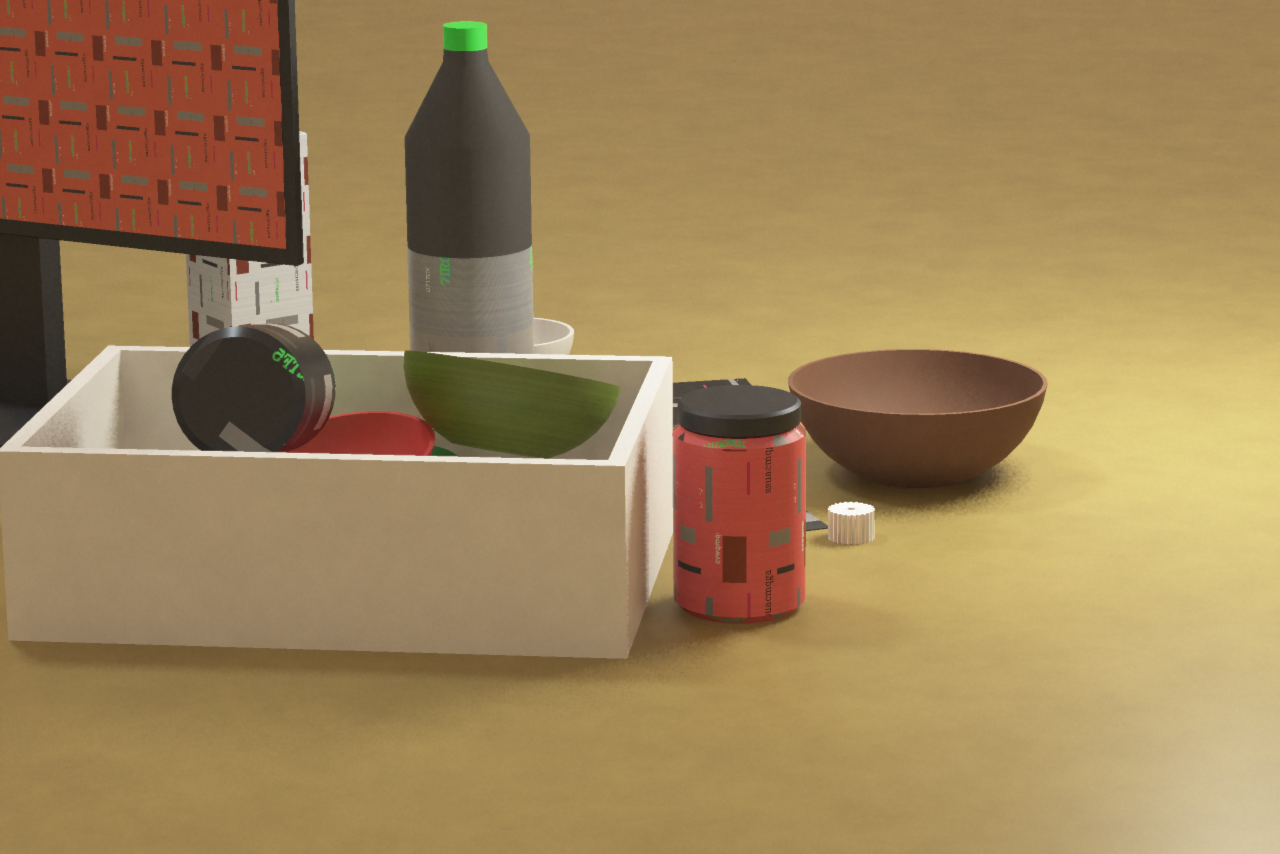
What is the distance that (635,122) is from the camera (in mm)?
3824

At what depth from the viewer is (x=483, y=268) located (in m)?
2.503

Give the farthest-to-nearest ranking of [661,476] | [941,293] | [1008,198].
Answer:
[1008,198], [941,293], [661,476]

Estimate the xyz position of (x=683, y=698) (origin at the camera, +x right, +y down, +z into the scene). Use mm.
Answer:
(25, 157, 2085)

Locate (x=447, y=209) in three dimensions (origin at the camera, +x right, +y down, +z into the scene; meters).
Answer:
(-0.133, -0.151, 2.493)

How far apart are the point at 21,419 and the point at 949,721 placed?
0.894 m

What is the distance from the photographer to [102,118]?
2.582 meters

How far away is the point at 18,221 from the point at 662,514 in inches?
23.56

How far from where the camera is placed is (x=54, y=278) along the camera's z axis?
8.757 ft

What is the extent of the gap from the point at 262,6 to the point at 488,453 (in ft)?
1.197

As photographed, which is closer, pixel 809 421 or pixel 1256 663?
pixel 1256 663

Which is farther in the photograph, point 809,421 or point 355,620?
point 809,421

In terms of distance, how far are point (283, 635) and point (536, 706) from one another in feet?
0.619

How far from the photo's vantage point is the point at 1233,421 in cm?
265.4

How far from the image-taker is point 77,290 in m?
3.095

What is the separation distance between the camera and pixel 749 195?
345.3cm

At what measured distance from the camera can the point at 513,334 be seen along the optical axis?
2.527 m
